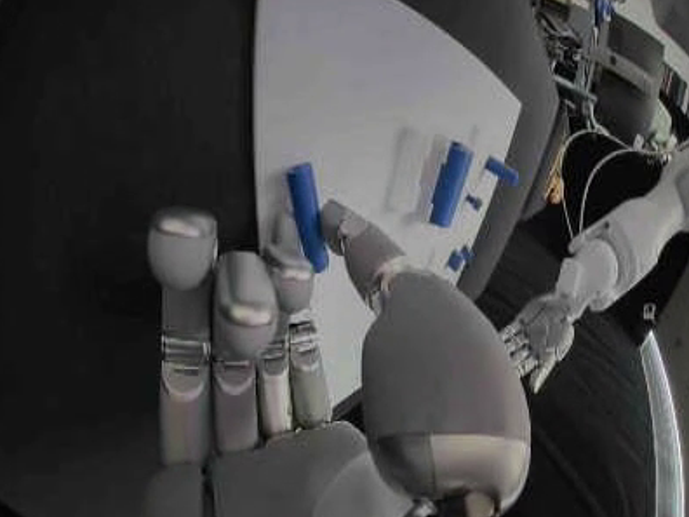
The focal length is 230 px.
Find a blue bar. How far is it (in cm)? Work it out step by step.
Location: (454, 169)
Endpoints: (437, 223), (462, 147)
Size in pixels = sqrt((462 - 437)^2 + (223 - 147)^2) = 80 px
Physical size ≈ 5.9 cm
Depth = focal length * physical size / size in pixels = 230 * 5.9 / 80 = 17.0 cm
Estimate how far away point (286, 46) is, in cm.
8.8
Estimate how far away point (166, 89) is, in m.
0.071
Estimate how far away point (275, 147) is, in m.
0.113
